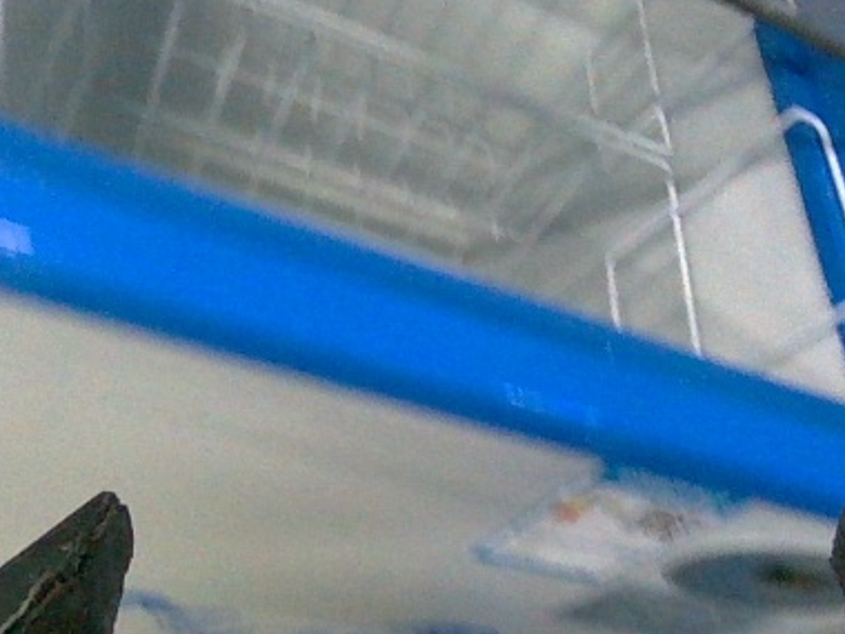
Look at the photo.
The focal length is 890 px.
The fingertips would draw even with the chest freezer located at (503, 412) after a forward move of 0.112 meters.
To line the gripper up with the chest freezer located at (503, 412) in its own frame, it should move 0.018 meters to the right and 0.060 meters down.
